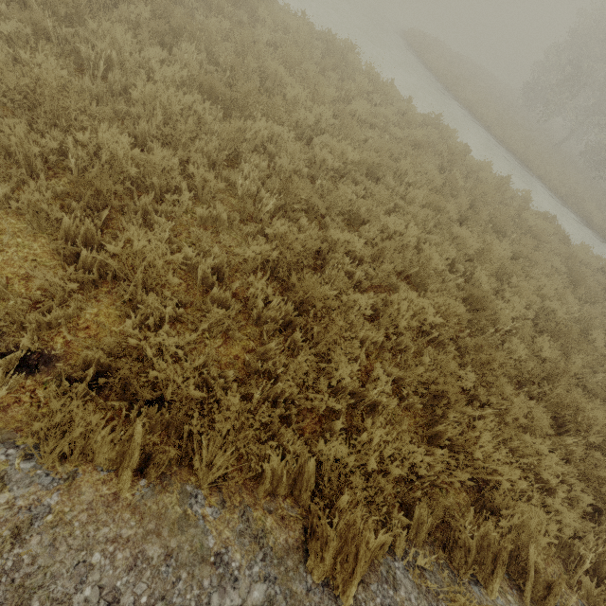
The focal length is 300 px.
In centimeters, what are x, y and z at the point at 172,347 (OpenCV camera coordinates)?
(-117, 39, 271)

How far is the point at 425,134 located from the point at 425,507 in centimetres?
1065

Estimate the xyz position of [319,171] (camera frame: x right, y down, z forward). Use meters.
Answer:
(0.32, -2.54, 5.87)

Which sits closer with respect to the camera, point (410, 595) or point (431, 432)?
point (410, 595)

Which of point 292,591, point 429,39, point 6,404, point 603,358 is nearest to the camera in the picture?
point 292,591

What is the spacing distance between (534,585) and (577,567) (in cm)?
132

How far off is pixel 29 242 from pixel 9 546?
2.57 meters

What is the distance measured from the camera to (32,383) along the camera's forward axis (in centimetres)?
242

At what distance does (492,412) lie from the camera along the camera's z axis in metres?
4.16

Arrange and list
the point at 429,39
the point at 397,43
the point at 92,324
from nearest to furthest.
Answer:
the point at 92,324, the point at 397,43, the point at 429,39

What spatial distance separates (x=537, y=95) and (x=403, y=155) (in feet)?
98.8

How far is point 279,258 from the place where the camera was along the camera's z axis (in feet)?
12.8

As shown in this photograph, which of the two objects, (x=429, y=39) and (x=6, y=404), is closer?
(x=6, y=404)

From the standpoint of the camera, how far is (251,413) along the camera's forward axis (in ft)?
9.88

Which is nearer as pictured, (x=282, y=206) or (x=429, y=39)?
(x=282, y=206)

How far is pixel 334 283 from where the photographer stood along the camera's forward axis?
4242mm

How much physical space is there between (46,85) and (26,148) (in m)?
0.74

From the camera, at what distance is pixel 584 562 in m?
3.39

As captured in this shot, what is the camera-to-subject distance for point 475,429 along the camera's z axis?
12.2 ft

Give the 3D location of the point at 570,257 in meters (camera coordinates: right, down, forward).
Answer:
(8.55, -1.47, 9.68)

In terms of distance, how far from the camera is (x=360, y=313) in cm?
414

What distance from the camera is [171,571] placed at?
185cm

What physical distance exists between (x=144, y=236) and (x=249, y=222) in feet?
6.03
